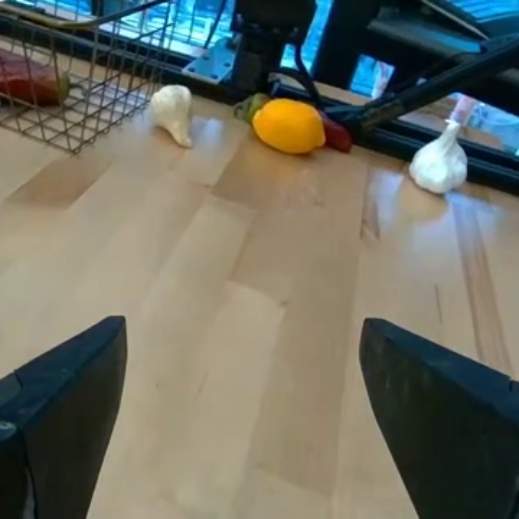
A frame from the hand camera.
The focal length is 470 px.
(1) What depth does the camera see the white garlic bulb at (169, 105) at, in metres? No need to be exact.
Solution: Estimated at 0.49 metres.
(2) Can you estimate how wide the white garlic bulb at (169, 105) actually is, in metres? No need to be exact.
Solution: Something like 0.04 metres.
